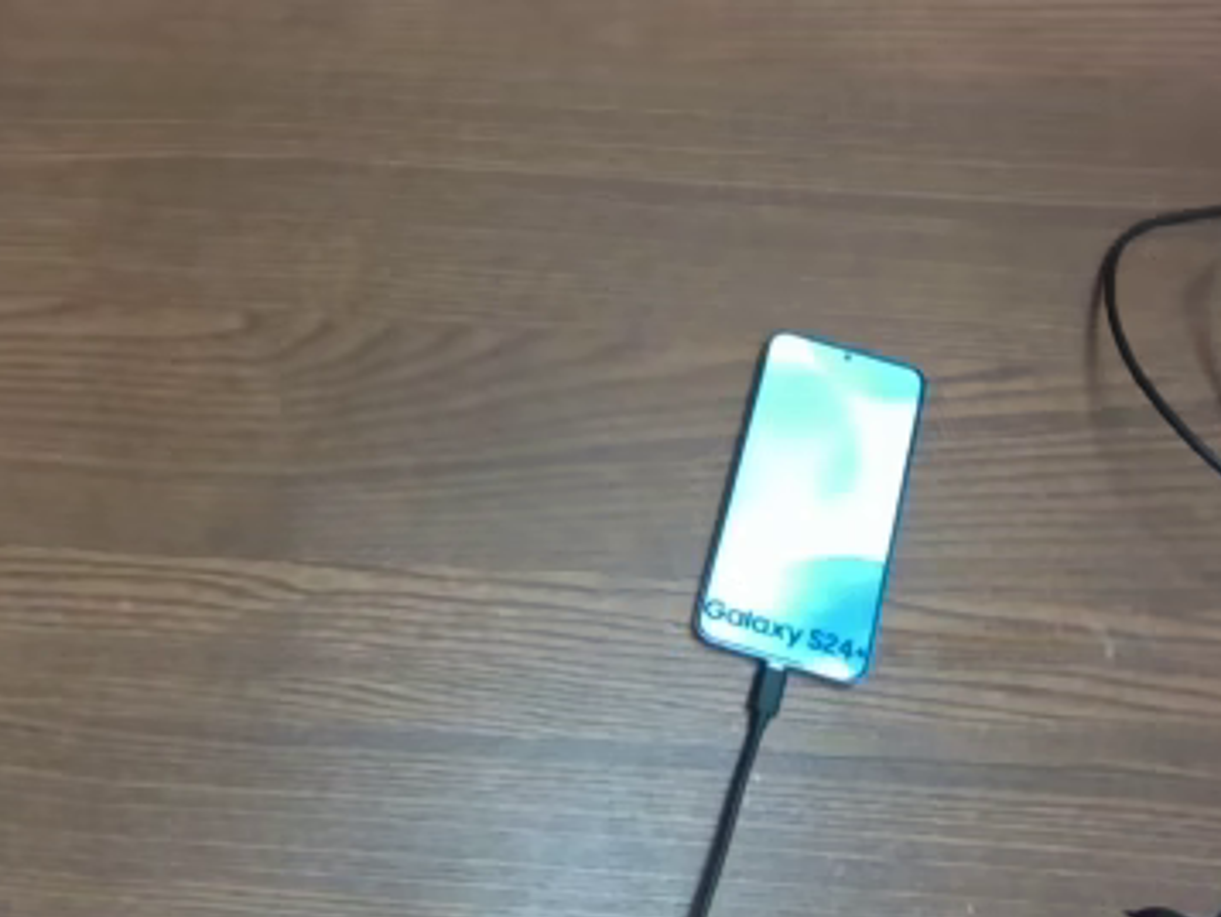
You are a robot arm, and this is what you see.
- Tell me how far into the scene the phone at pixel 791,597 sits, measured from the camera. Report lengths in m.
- 0.476 m.
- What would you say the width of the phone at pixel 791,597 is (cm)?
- 7.5 cm.
